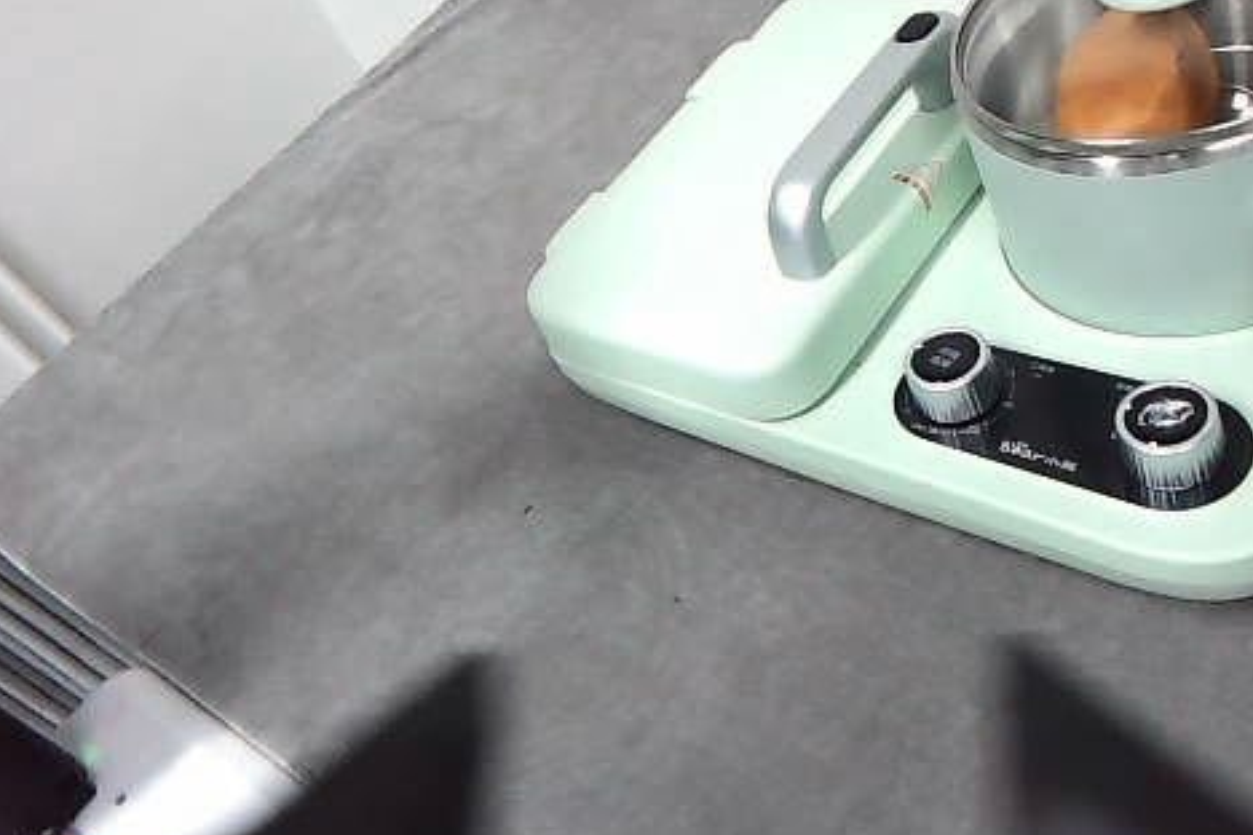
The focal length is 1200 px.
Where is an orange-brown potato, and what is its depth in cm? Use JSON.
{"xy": [1136, 76], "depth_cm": 42.5}
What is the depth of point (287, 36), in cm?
155.4
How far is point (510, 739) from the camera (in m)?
0.502
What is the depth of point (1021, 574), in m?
0.467
